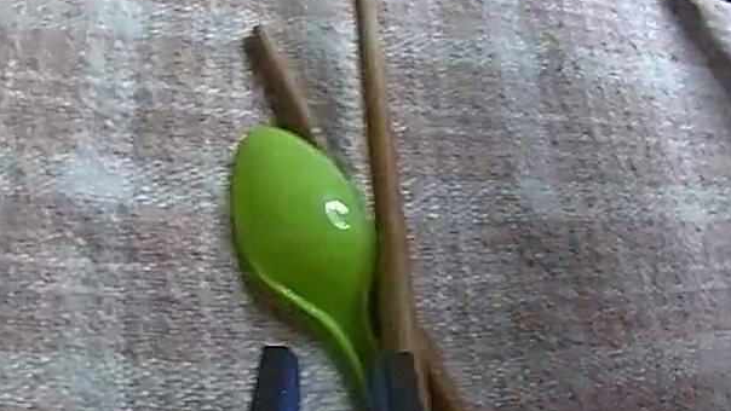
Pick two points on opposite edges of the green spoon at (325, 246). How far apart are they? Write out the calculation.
Physical size ≈ 2.4 cm
Edges: (271, 296), (366, 210)
Size in pixels = √((366 − 271)² + (296 − 210)²) = 128 px
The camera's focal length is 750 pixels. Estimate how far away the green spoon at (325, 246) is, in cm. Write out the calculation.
Depth = focal length × physical size ÷ size in pixels = 750 × 2.4 ÷ 128 = 14.1 cm
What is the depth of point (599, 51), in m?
0.19
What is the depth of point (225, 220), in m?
0.14
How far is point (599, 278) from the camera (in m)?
0.16
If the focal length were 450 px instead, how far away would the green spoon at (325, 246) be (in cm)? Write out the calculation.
Depth = focal length × physical size ÷ size in pixels = 450 × 2.4 ÷ 128 = 8.4 cm
